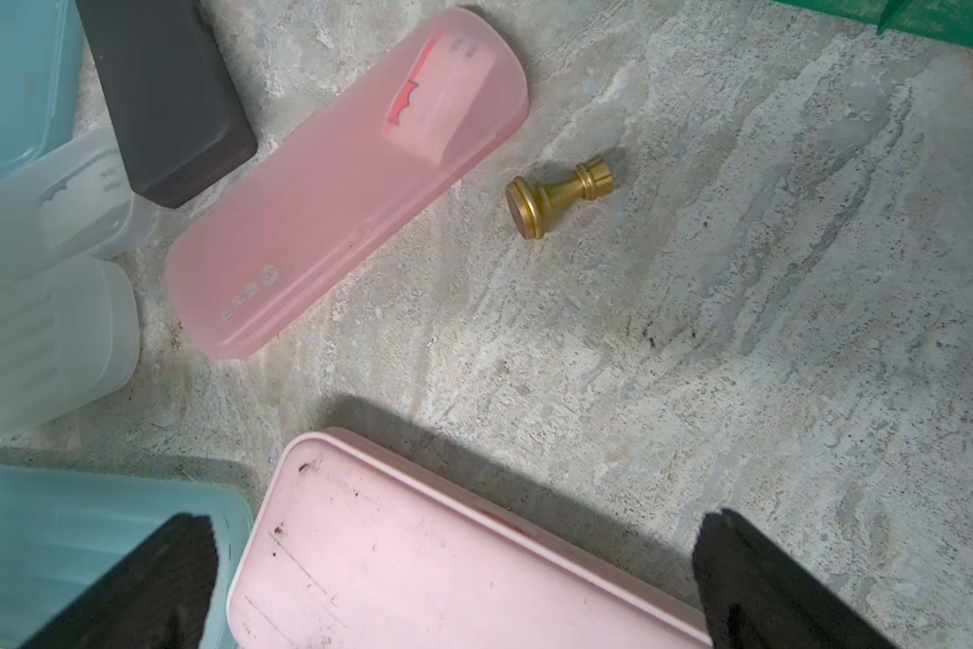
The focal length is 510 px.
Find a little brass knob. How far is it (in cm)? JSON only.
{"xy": [560, 196], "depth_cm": 22.8}
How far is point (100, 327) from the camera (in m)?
0.28
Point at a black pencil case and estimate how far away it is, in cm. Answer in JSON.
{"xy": [155, 47], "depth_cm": 29.2}
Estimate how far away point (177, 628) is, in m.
0.09
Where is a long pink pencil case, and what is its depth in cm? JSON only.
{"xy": [343, 188], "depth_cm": 25.4}
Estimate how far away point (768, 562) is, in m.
0.08
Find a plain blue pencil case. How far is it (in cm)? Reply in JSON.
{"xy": [23, 31], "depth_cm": 34.0}
